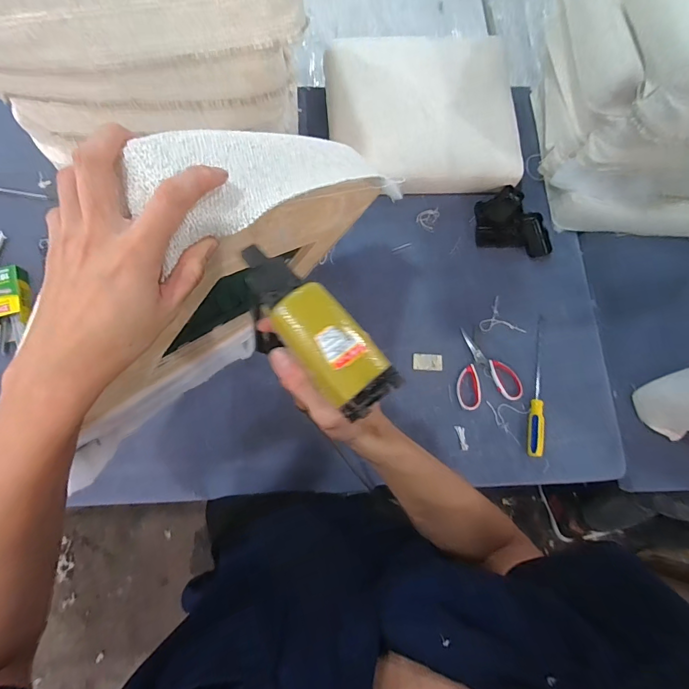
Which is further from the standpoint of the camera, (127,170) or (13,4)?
(13,4)

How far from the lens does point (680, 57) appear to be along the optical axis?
0.60 meters

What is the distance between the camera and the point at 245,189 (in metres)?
0.30

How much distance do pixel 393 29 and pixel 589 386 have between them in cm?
127.8

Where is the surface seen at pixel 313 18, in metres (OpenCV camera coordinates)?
(-0.102, -1.084, 1.276)

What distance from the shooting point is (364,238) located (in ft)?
2.95

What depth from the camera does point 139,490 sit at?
0.74 metres

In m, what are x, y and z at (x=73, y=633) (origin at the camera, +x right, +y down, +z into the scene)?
(-0.950, 1.014, 1.345)

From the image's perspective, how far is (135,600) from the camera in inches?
53.51

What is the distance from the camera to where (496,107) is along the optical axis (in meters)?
0.90

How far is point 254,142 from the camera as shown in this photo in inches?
13.42

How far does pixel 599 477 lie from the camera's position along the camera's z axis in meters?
0.77

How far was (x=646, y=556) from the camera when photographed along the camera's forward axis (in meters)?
1.26

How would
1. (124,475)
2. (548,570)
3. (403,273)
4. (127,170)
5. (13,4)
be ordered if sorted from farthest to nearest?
(403,273), (124,475), (13,4), (548,570), (127,170)

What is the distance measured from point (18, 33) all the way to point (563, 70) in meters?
0.97

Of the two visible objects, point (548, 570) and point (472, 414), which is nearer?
point (548, 570)

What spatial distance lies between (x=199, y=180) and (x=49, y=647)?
5.966 feet

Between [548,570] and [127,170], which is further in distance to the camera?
[548,570]

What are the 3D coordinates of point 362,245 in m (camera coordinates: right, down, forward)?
(0.041, -0.231, 0.897)

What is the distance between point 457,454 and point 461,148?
0.68 metres

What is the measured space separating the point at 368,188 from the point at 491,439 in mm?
554

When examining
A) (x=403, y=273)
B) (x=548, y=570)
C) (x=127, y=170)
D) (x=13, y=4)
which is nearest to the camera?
(x=127, y=170)

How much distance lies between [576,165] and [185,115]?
78.9cm
